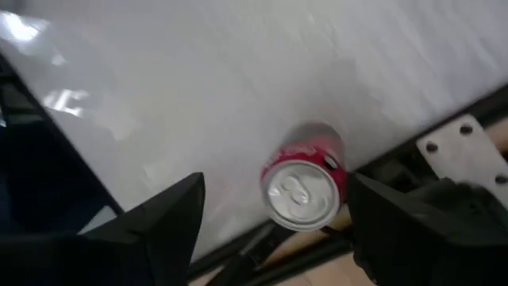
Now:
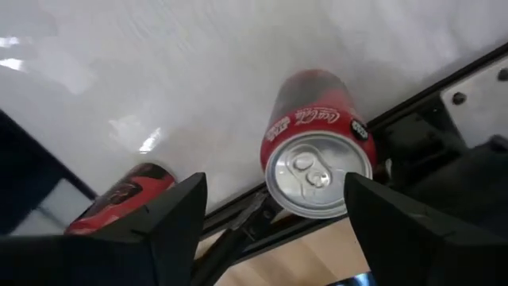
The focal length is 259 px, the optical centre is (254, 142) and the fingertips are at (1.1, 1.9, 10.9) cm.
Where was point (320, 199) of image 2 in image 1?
[302, 214]
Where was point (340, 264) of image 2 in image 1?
out of view
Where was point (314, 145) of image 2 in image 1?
[296, 171]
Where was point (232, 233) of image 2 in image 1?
[238, 259]
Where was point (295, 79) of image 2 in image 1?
[297, 127]
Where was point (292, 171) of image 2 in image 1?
[281, 192]
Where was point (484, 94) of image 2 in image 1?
[452, 145]
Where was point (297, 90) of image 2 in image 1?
[294, 134]
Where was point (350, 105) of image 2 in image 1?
[332, 147]
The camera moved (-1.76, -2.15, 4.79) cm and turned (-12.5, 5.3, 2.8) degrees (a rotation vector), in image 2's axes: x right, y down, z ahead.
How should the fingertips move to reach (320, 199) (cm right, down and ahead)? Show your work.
Same point in image 1: (302, 214)
Lens distortion: small
With the camera's turn undone = (302, 214) rotated by (12.5, -5.3, -2.8) degrees = (278, 153)
Parallax in y = 153 − 199 = -46 px
Pixels from centre = 153 − 142 = 11 px
Depth = (focal length × move down − pixels from centre × move ahead) ÷ parallax = (259 × (-2.15) − 11 × 4.79) ÷ (-46) = (-556.85 − 52.69) ÷ (-46) = -609.54 ÷ (-46) = 13.3 cm
Right of the camera = (x − centre x) × depth ÷ focal length = (320 − 254) × 13.3 ÷ 259 = 3.4 cm
Down from the camera = (y − centre y) × depth ÷ focal length = (199 − 142) × 13.3 ÷ 259 = 2.9 cm
From the fingertips = (right, down, depth) − fingertips = (3.4, 2.9, 13.3) − (1.1, 1.9, 10.9) = (2.3, 1.0, 2.4) cm
Between the fingers? no
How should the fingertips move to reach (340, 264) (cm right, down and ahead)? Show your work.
Same point in image 1: out of view, so can't triangulate
Depth ≈ 29.8 cm
Right of the camera ≈ 10.1 cm
Down from the camera ≈ 14.2 cm
From the fingertips = (right, down, depth) − fingertips = (10.1, 14.2, 29.8) − (1.1, 1.9, 10.9) = (9.0, 12.3, 18.9) cm
Between the fingers? no
